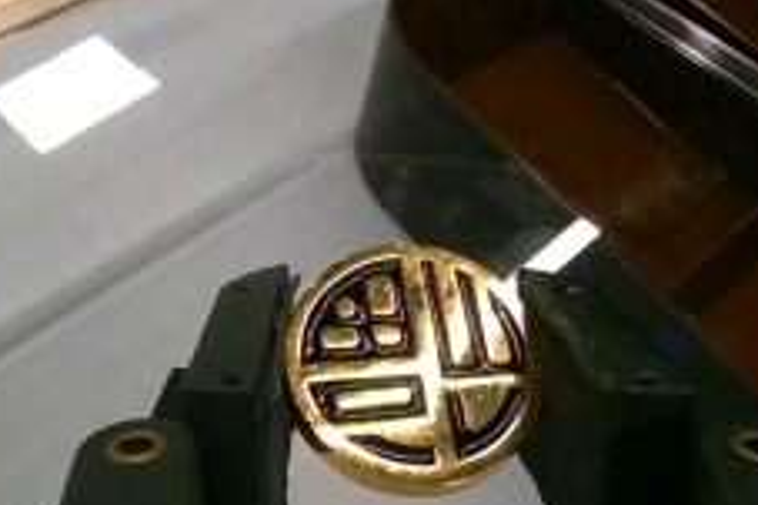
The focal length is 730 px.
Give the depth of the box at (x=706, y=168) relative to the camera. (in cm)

about 28.8 centimeters

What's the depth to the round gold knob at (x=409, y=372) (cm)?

about 9.1 centimeters

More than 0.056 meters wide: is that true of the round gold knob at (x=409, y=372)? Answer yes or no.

no

